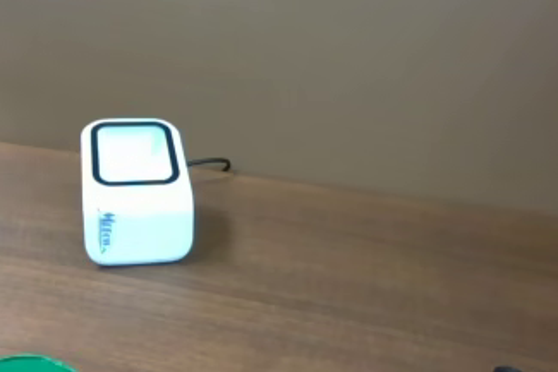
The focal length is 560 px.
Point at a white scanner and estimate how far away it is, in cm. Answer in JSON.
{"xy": [138, 191], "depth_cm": 44.8}
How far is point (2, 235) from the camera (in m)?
0.49
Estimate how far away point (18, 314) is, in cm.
39.6
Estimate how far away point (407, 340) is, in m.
0.40
